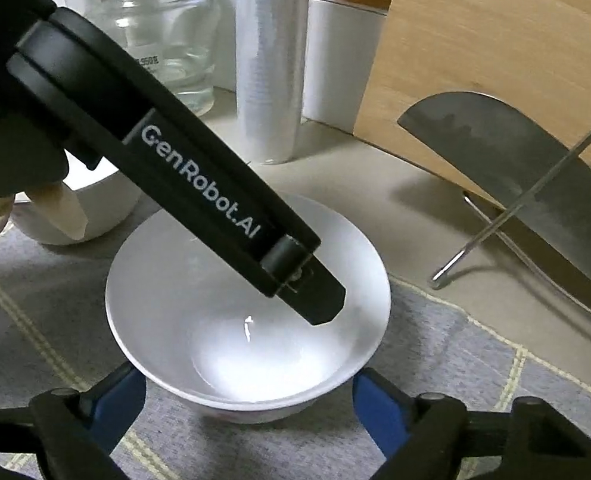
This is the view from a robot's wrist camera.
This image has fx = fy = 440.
- How much larger is the depth of the spot at (x=98, y=9) than that of the bowl near (x=242, y=337)?
a. 87 millimeters
b. 21 millimeters
c. 43 millimeters
- a
- How much larger is the depth of the spot at (x=204, y=327) than that of the spot at (x=146, y=352)?
a. 50 millimeters
b. 36 millimeters
- a
- What's the as-the-crow-flies distance from the bowl near (x=242, y=337) to the spot at (x=218, y=348)?
a. 25 millimeters
b. 12 millimeters
- b
